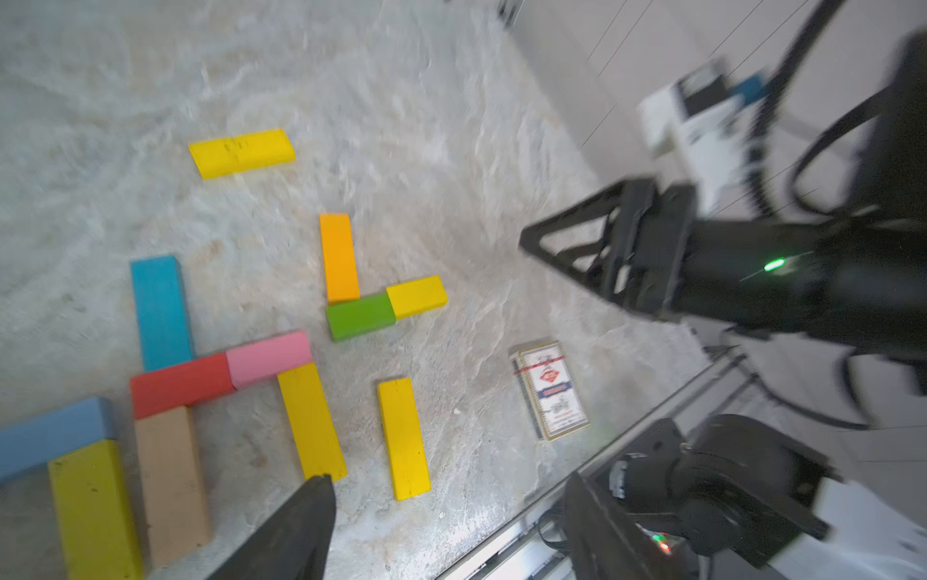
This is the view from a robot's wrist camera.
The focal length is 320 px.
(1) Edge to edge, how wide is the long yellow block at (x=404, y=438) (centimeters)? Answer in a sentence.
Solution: Side to side, the width of the long yellow block at (x=404, y=438) is about 3.1 cm.
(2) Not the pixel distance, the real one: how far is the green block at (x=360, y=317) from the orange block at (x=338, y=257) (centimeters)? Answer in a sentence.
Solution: The estimated distance from the orange block at (x=338, y=257) to the green block at (x=360, y=317) is 6.3 cm.
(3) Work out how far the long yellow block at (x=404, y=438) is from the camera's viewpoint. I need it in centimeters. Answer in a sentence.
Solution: The long yellow block at (x=404, y=438) appears at a camera distance of 28.6 cm.
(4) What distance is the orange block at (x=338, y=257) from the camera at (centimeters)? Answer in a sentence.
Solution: The orange block at (x=338, y=257) lies at roughly 32.3 cm from the camera.
